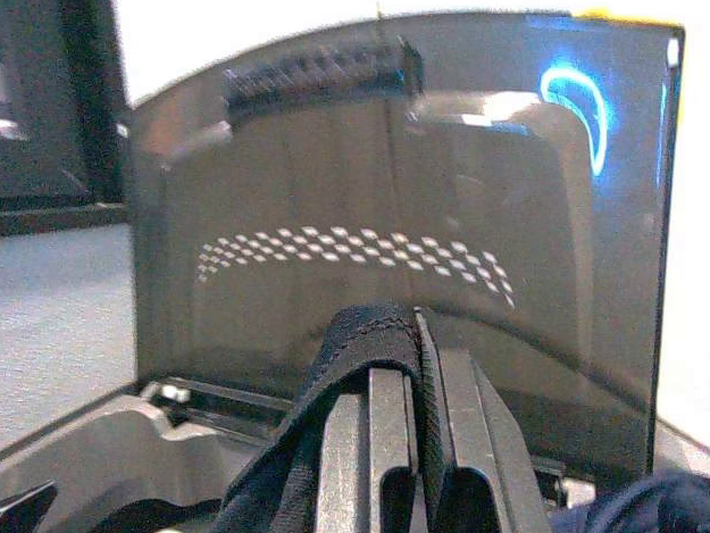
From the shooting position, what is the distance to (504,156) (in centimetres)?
27.2

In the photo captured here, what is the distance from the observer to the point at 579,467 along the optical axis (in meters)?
0.277

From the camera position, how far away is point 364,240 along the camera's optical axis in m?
0.327

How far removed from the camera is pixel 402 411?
2.86 inches

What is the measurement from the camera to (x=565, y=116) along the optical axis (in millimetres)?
257

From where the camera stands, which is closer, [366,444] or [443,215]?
[366,444]

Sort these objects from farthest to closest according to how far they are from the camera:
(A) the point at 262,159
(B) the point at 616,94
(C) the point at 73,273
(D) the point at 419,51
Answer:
1. (C) the point at 73,273
2. (A) the point at 262,159
3. (D) the point at 419,51
4. (B) the point at 616,94

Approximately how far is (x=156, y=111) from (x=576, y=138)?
0.343 m

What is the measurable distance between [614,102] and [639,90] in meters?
0.013

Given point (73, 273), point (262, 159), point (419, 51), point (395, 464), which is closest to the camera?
point (395, 464)

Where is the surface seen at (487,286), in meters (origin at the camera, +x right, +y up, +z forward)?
(0.084, -0.013, 0.290)

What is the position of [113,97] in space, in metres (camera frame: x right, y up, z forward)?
(-0.314, 0.220, 0.595)

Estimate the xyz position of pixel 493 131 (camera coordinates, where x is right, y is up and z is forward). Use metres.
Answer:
(0.083, 0.081, 0.274)

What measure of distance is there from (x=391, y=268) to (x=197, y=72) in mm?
232

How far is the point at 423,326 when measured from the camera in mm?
95

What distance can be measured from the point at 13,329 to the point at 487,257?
515mm

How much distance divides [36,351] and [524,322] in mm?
528

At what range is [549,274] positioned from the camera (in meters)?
0.269

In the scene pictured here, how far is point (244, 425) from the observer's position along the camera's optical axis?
1.265 ft

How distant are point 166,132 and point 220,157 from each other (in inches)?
2.66

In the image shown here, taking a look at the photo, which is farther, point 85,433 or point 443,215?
point 85,433

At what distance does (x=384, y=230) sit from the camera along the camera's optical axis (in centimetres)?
31.7
